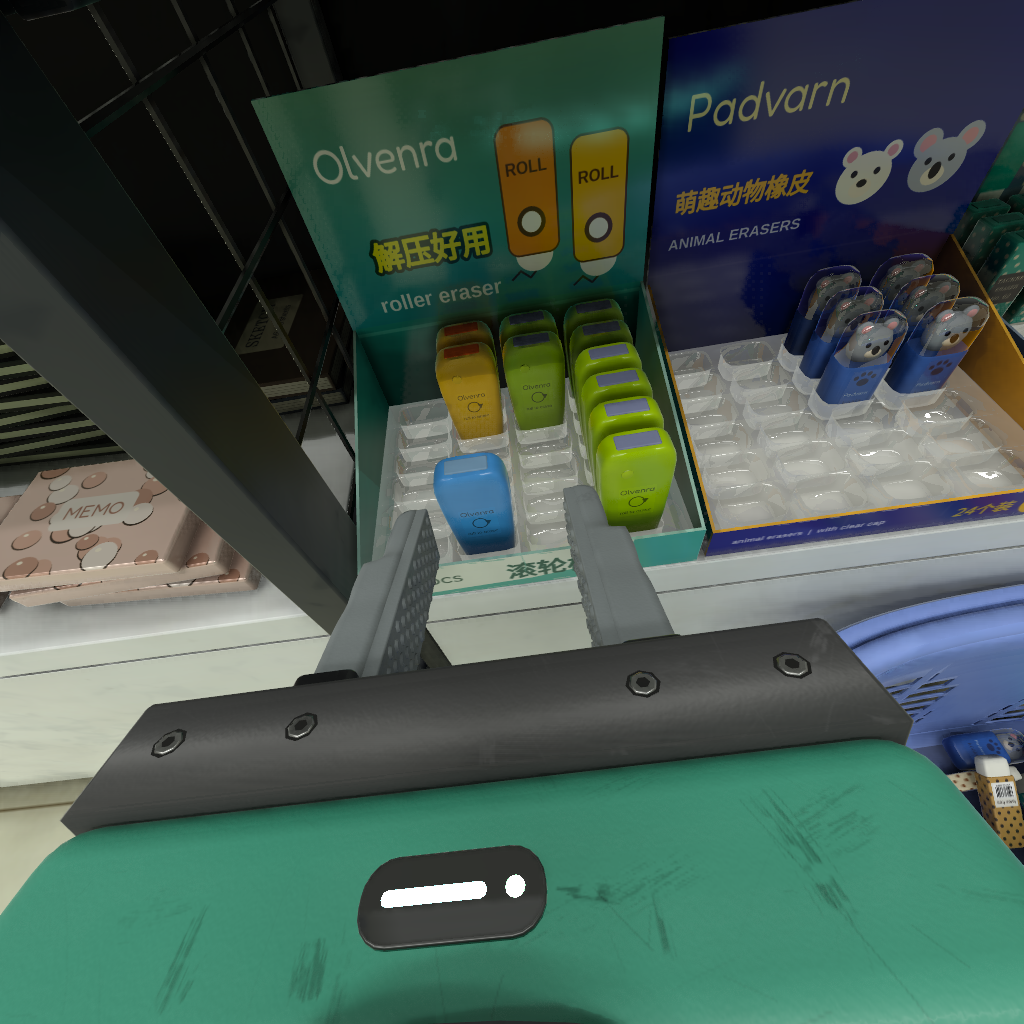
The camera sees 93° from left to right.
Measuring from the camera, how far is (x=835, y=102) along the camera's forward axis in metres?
0.206

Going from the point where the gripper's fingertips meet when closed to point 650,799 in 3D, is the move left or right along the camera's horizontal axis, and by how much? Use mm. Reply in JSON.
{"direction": "right", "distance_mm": 20}

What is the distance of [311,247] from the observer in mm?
397

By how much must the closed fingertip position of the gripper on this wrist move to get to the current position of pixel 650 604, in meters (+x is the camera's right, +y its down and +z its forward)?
(0.033, 0.016, -0.063)

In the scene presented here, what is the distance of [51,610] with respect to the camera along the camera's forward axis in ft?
0.872

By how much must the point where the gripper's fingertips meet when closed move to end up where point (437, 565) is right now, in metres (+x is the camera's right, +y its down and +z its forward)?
(-0.020, 0.014, -0.004)

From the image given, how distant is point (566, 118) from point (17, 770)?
66.3 cm

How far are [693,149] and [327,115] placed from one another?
15.5cm

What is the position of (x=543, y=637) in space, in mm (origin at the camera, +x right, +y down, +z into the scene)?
(19, 74, 288)

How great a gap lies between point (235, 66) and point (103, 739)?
0.493m

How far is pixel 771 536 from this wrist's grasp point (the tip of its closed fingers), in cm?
13.5

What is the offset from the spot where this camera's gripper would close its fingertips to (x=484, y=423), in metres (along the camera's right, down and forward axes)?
(-0.011, -0.053, 0.108)

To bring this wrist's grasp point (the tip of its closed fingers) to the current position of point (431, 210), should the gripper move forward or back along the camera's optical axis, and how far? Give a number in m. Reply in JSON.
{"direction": "forward", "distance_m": 0.054}

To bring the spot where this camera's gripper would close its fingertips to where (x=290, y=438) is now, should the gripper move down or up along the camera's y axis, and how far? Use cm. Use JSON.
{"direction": "up", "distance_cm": 3.1}

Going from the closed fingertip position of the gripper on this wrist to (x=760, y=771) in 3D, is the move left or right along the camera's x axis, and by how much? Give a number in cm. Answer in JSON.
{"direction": "right", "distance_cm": 3.3}

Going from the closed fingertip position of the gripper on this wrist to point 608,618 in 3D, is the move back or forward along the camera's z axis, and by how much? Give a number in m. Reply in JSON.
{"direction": "back", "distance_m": 0.064}

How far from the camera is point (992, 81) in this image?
0.670 ft

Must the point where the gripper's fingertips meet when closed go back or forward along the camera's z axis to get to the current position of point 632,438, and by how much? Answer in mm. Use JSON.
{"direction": "forward", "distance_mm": 27}

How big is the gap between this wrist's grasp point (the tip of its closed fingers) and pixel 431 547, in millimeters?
24

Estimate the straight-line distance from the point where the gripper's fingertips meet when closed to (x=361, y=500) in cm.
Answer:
9.8
